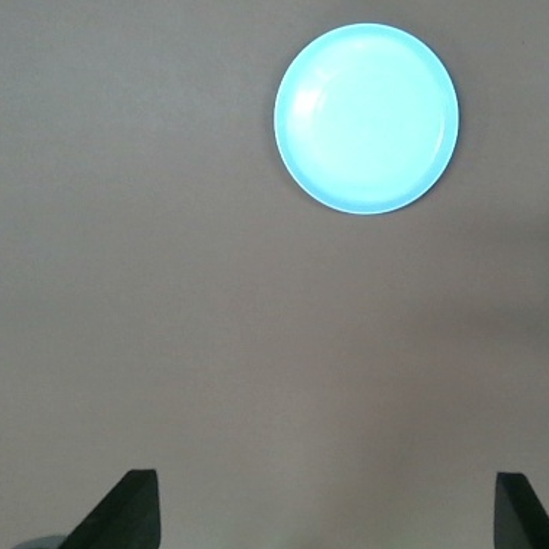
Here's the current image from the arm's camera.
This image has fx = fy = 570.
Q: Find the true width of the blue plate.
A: Around 185 mm, I'd say.
